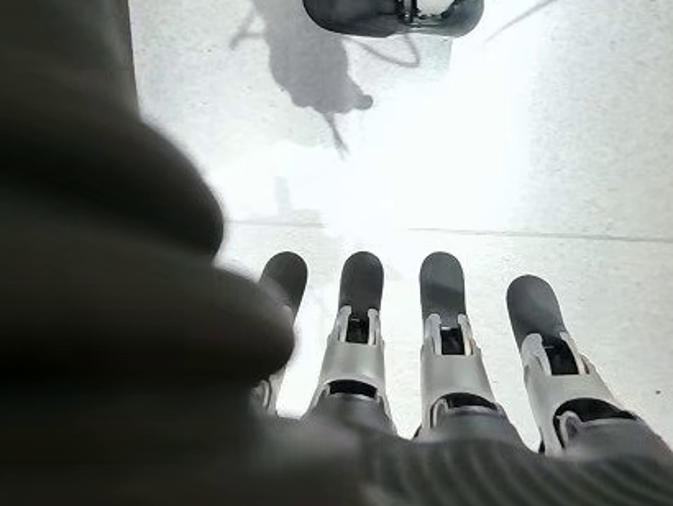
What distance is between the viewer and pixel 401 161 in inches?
22.48

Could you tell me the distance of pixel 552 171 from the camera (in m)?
0.540

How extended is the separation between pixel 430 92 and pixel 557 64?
13.3 cm

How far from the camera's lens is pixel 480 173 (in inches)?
22.06

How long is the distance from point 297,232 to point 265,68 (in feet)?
0.632

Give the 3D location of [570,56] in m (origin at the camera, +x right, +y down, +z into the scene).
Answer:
(0.245, -0.205, 0.505)

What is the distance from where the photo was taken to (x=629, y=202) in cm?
52.1

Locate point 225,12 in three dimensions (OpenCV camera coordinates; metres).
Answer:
(-0.123, -0.269, 0.554)

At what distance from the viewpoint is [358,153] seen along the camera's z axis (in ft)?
1.882

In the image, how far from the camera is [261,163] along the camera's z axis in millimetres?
585

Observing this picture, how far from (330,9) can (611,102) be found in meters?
0.307

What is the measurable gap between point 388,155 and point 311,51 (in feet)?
0.473

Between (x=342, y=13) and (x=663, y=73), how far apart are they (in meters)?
0.332

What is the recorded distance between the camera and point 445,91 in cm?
54.3

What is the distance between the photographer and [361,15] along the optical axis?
1.590 feet

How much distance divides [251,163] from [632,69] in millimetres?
424

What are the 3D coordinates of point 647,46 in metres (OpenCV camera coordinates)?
(0.315, -0.209, 0.486)

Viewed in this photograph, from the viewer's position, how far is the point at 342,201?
1.935 feet
